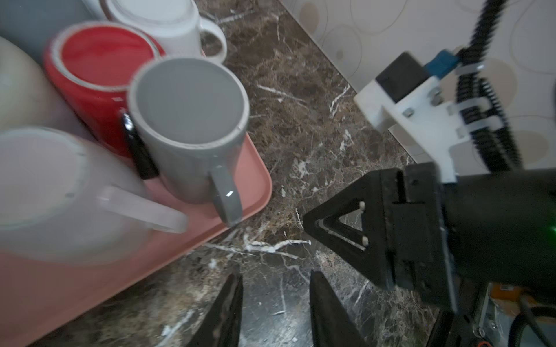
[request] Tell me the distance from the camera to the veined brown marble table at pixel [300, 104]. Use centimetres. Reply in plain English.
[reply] The camera sees the veined brown marble table at pixel [300, 104] at a depth of 32.3 cm.
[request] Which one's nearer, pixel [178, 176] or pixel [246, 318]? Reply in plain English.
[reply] Of pixel [178, 176] and pixel [246, 318], the lower depth value goes to pixel [178, 176].
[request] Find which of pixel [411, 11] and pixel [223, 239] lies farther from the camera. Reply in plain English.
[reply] Seen from the camera, of pixel [411, 11] and pixel [223, 239] the further one is pixel [411, 11].
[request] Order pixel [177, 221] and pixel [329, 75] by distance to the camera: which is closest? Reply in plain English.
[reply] Of the two, pixel [177, 221] and pixel [329, 75], the one nearest the camera is pixel [177, 221].
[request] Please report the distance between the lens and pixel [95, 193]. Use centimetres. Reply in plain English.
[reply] Pixel [95, 193] sits 11.2 cm from the camera.
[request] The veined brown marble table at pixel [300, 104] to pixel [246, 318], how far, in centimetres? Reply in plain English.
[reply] The veined brown marble table at pixel [300, 104] and pixel [246, 318] sit about 28.3 cm from each other.
